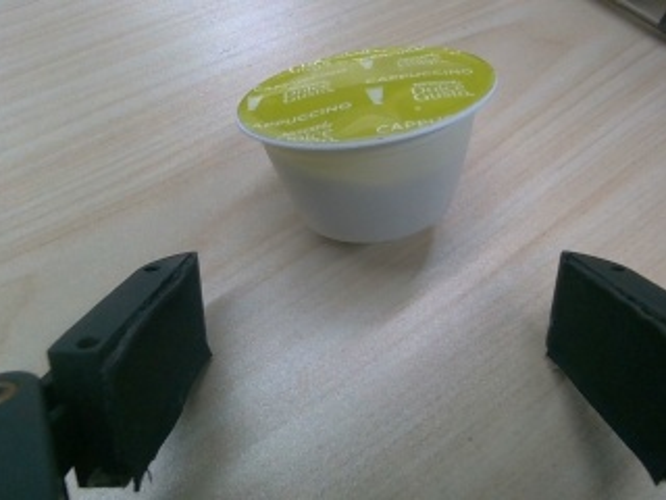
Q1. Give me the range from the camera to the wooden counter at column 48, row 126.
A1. approx. 13.5 centimetres

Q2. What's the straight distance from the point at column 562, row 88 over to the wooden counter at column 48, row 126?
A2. approx. 16.1 centimetres

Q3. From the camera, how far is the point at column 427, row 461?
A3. approx. 9.1 centimetres

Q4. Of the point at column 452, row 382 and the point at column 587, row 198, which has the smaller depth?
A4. the point at column 452, row 382

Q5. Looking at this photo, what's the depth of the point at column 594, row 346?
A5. approx. 7.9 centimetres

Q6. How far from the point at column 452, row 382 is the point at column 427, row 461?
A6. approx. 1.7 centimetres

